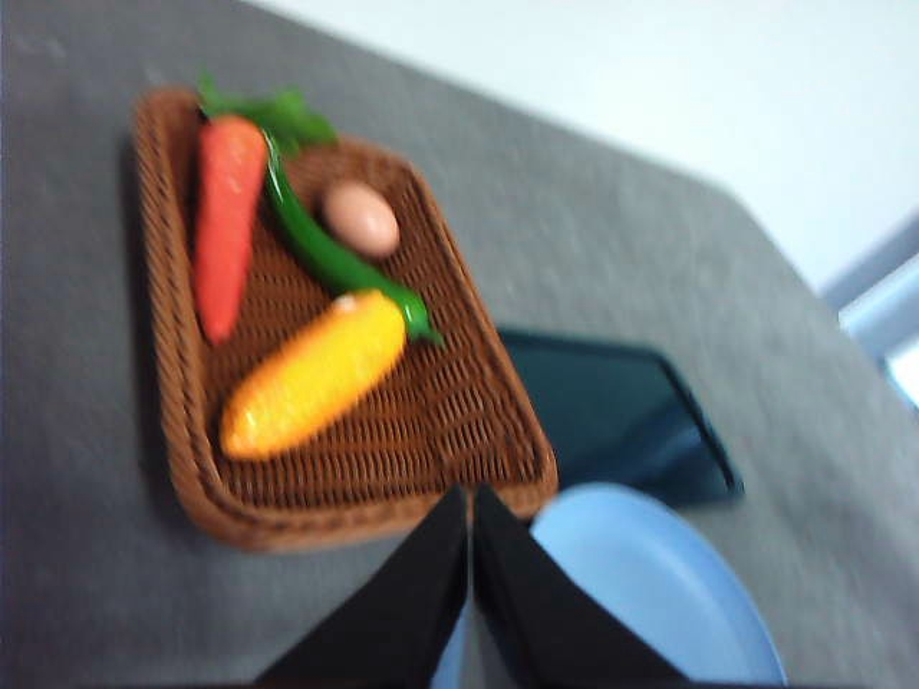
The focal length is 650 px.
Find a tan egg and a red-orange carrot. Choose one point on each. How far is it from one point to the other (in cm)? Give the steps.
Tan egg: pixel (361, 220), depth ~ 44.3 cm
Red-orange carrot: pixel (229, 223), depth ~ 36.5 cm
Difference in the image plane ~ 6.3 cm
Depth difference = 44.3 - 36.5 = 7.8 cm
Straight-line distance = sqrt(difference in the image plane**2 + depth difference**2) = sqrt(6.3**2 + 7.8**2) = 10.0 cm
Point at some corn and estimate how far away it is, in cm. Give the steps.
Pixel: (312, 372)
Edges: (283, 345), (342, 417)
Apparent size = sqrt((342 - 283)**2 + (417 - 345)**2) = 93 px
Real size ~ 4.7 cm
Distance from the camera = focal length * real size / apparent size = 650 * 4.7 / 93 = 32.8 cm
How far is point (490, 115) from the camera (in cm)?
80.8
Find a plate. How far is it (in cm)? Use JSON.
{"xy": [654, 573], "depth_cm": 43.5}
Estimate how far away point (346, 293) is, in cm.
41.1
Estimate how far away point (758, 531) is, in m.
0.541
